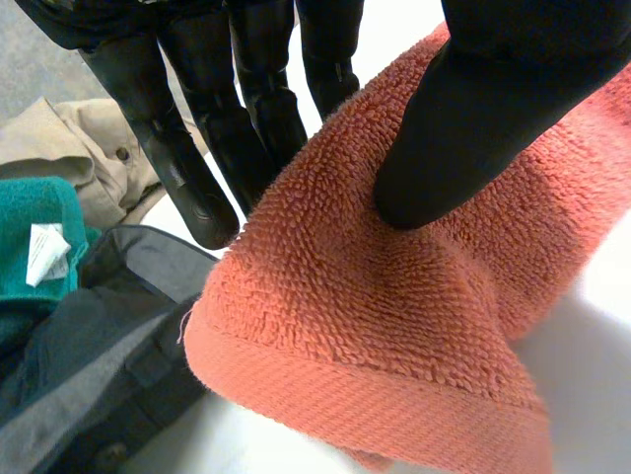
Distance from camera to the spot at (153, 270) minus distance to the spot at (602, 414): what is it (m)?
Answer:
About 0.196 m further away.
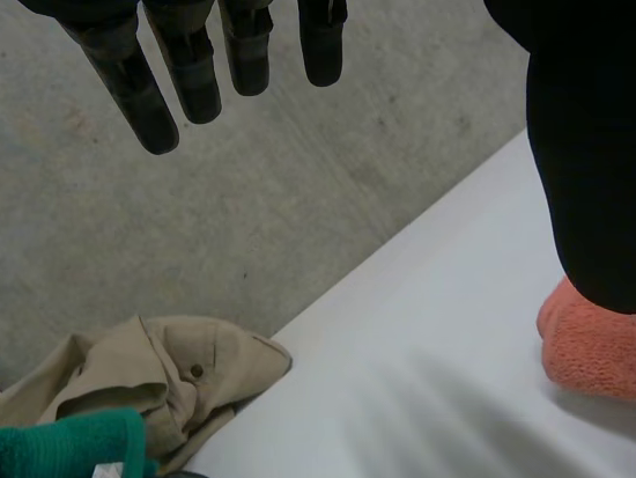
Distance from camera to the spot at (274, 171) minus distance to the spot at (219, 471): what is it (m)?
Answer:
About 0.252 m further away.
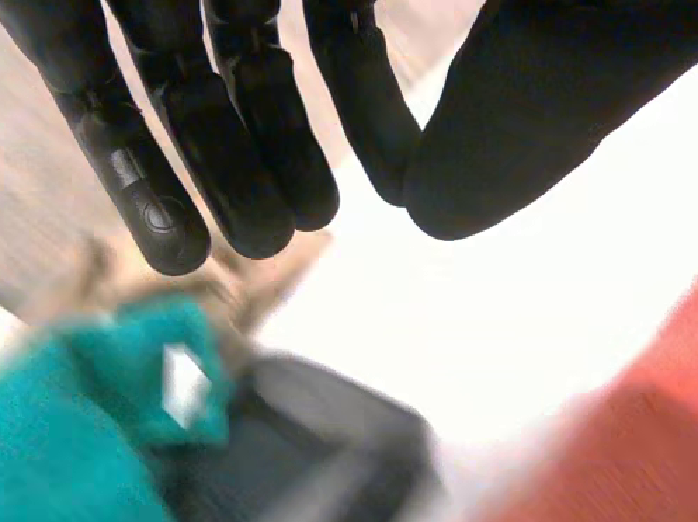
Distance from camera to the spot at (407, 300) minus distance to the spot at (650, 417): what is it (m)?
Answer:
About 0.180 m further away.
